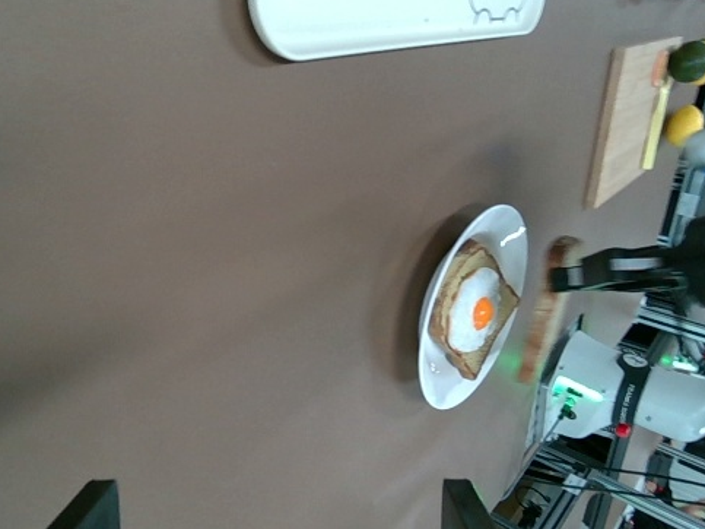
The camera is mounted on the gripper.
Question: Give the along-axis distance from the fingertip plane to the bread at (473, 257).
Answer: 398 mm

Question: The gripper must shift which way to line up with the bread at (473, 257), left or right?
Answer: right

Question: Report the bread at (473, 257)'s offset above or below the gripper's aim line in the gripper's own frame.
Answer: up 49 mm

